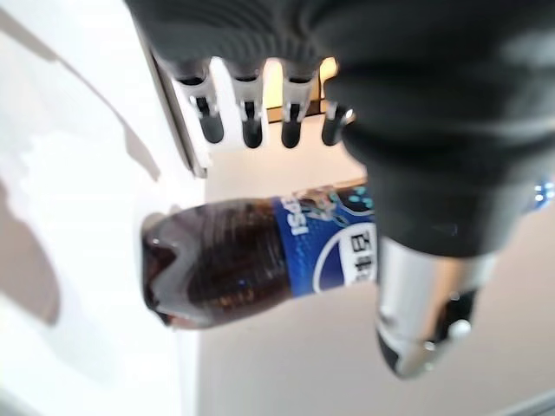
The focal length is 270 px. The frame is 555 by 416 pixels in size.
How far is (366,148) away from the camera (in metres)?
0.061

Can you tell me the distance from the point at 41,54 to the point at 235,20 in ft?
0.251

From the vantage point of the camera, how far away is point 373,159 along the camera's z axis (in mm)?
61

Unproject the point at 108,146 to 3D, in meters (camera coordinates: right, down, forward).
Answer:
(-0.086, -0.038, 0.134)

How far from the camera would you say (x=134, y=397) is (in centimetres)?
12.2

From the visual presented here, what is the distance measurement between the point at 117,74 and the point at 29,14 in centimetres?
7.6

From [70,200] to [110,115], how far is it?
67 mm

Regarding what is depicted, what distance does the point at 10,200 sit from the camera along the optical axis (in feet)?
0.233

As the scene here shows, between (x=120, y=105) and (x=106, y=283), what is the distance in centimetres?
10.6

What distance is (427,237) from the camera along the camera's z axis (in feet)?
0.217

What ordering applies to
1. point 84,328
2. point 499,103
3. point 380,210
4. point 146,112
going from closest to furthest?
point 499,103 < point 380,210 < point 84,328 < point 146,112

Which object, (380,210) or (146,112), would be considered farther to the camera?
(146,112)

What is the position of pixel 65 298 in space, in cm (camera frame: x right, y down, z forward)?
(-7.0, 2.4, 8.8)

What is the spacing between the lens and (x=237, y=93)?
14.2 centimetres

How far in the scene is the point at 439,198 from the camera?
59 millimetres

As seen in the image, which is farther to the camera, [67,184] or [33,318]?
[67,184]

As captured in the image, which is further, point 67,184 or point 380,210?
point 67,184

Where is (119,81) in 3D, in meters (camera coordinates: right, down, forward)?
(-0.097, -0.083, 0.160)

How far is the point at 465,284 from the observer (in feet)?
0.238

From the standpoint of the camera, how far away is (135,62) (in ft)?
0.650

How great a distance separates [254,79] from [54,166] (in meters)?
0.091

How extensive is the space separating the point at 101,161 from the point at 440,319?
0.149m

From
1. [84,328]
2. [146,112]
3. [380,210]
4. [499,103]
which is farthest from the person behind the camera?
[146,112]
